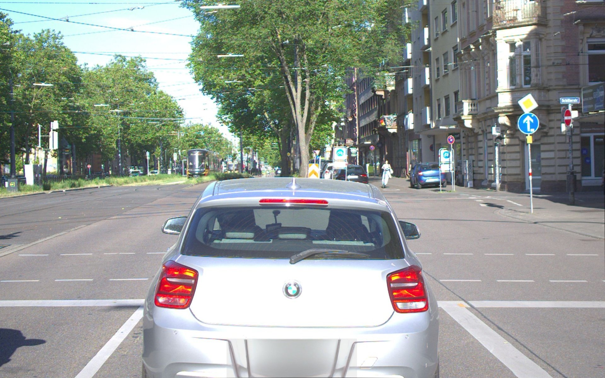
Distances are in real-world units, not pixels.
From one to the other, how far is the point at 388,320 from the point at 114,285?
7835mm

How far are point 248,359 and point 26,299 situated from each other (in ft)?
22.6

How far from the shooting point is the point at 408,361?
5.89 metres

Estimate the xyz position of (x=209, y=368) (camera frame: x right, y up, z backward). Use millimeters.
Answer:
(-494, -985, -5838)

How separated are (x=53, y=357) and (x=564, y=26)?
44.3 meters

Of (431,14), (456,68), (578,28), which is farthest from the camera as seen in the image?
(431,14)

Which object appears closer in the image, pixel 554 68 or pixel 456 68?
pixel 554 68

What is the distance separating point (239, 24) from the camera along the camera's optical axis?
213 ft

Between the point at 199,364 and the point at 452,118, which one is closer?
the point at 199,364

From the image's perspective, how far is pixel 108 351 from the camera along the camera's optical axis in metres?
8.70

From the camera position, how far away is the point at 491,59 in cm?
5772

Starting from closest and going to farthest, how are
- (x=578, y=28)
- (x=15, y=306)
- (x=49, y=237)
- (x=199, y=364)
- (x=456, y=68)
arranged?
1. (x=199, y=364)
2. (x=15, y=306)
3. (x=49, y=237)
4. (x=578, y=28)
5. (x=456, y=68)

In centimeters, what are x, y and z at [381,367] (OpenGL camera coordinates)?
(43, -97, -580)

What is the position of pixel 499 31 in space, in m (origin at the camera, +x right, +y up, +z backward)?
(9.72, 7.47, -52.74)

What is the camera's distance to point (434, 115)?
3037 inches

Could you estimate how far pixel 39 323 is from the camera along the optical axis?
10261 mm

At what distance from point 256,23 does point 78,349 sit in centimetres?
6243

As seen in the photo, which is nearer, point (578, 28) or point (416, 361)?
point (416, 361)

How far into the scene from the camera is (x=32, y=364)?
813cm

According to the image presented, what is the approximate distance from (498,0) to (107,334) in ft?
155

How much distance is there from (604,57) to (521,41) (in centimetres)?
1335

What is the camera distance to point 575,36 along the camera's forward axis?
4967 cm

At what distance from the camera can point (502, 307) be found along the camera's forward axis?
1144 centimetres
